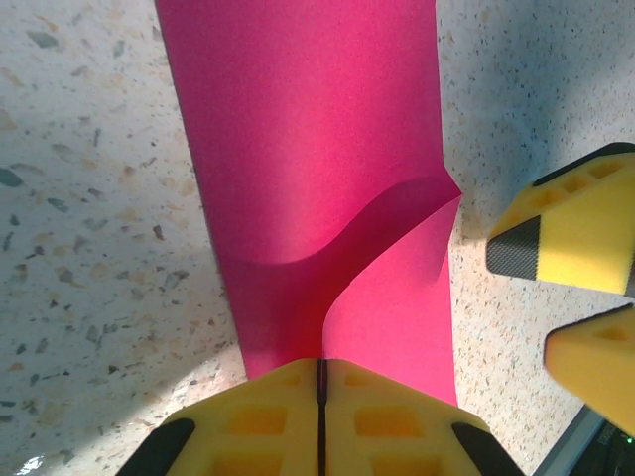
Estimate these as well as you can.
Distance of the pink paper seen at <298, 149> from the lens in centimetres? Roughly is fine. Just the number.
11

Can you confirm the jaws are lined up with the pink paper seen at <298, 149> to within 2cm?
No

